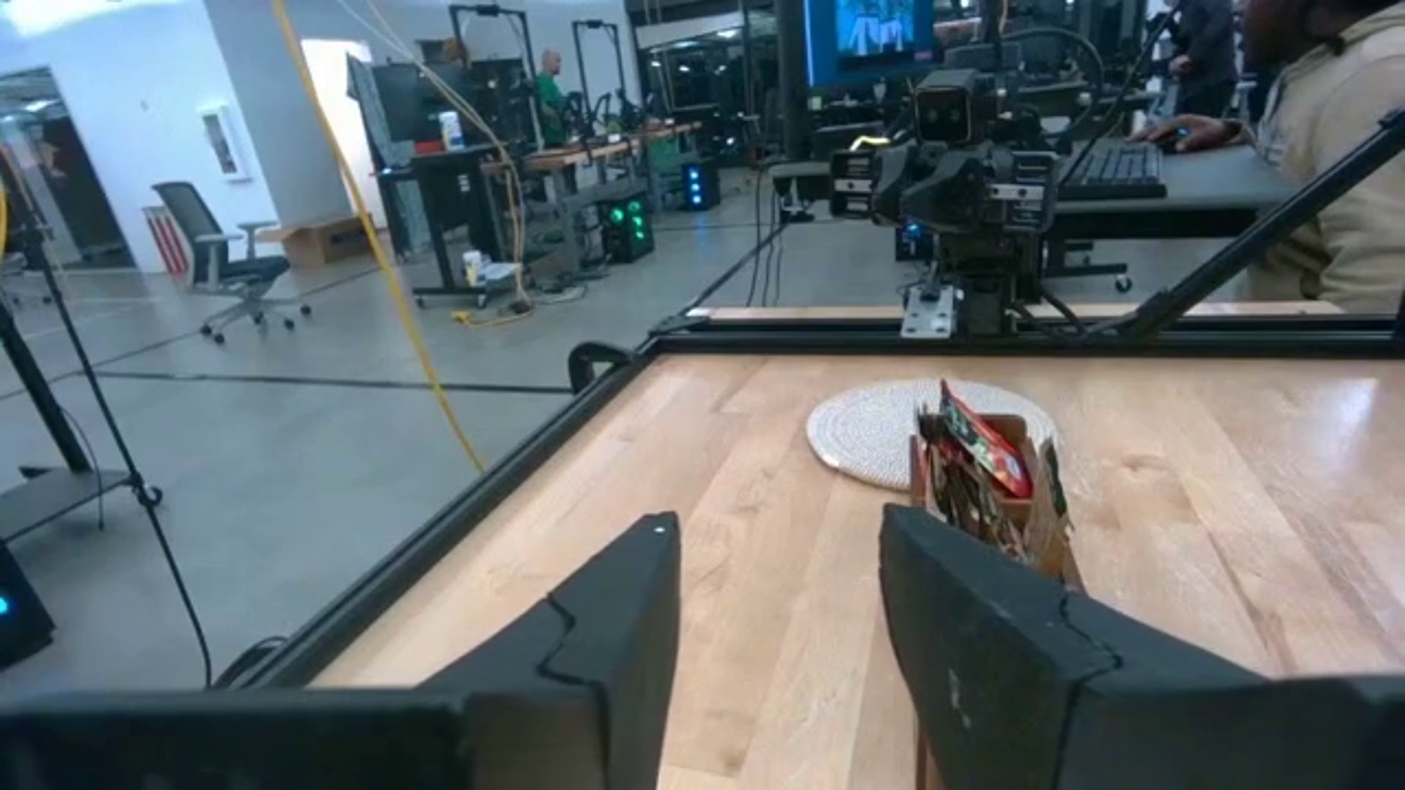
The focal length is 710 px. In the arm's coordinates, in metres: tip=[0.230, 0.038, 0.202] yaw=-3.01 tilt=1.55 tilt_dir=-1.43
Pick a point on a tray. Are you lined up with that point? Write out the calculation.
Tray: at (997, 494)
Spot straight below the gripper: below the picture
Error right in the picture ≈ 0.131 m
Error up in the picture ≈ 0.244 m
Picture right, in the arm's axes = (cos(yaw), sin(yaw)) = (cos(-3.01), sin(-3.01)) = (-0.991, -0.131)
Picture up, in the arm's axes = (-sin(yaw), cos(yaw)) = (0.131, -0.991)
Move = error right × picture right + error up × picture up = 0.131 × (-0.991, -0.131) + 0.244 × (0.131, -0.991) = (-0.098, -0.259) m
New position = tip + move = (0.230, 0.038) + (-0.098, -0.259) = (0.132, -0.221) m
Length of the move = √((-0.098)² + (-0.259)²) = 0.277 m
Lined up (within 0.02 m)? 0.277 ≥ 0.02, so no
